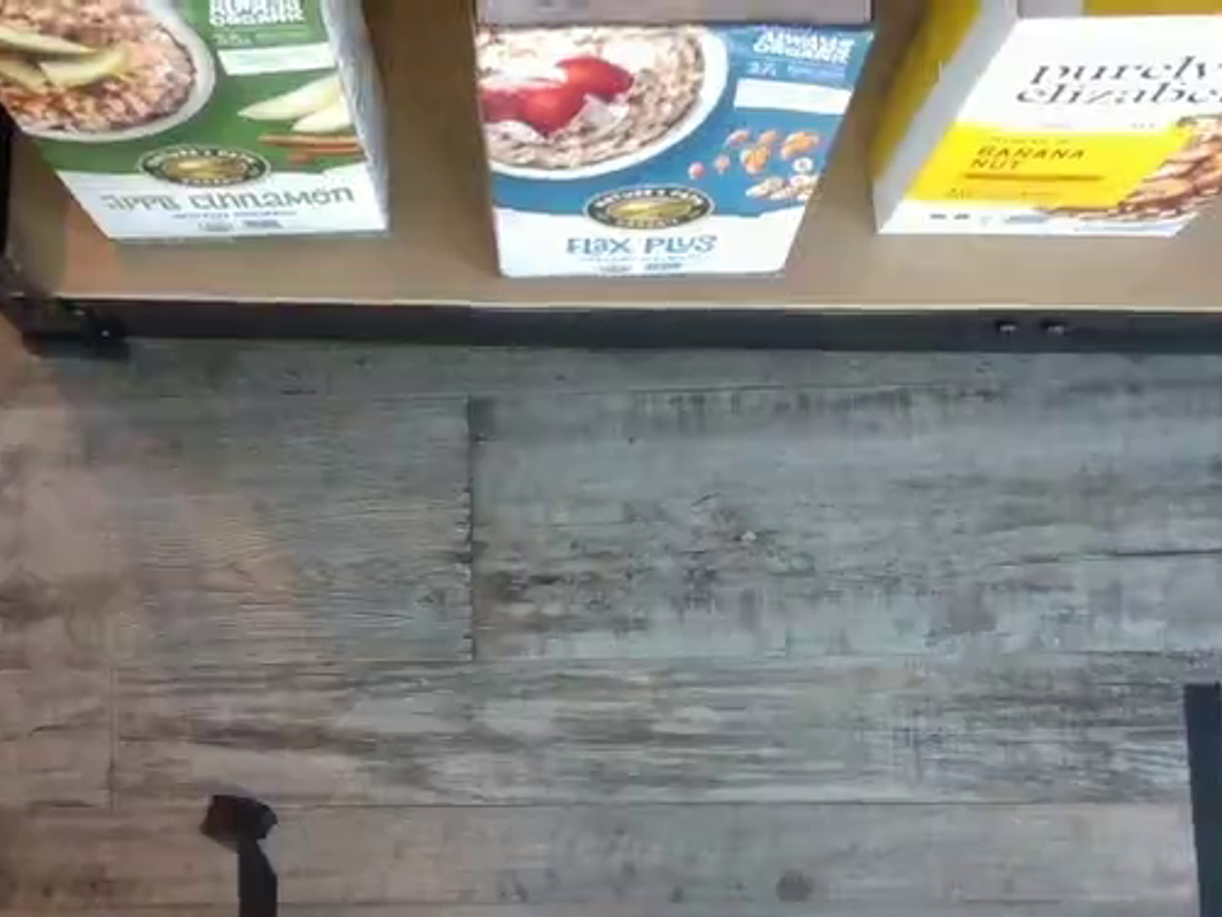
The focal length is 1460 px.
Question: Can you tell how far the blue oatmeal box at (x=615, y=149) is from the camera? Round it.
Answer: The camera is 53 cm from the blue oatmeal box at (x=615, y=149).

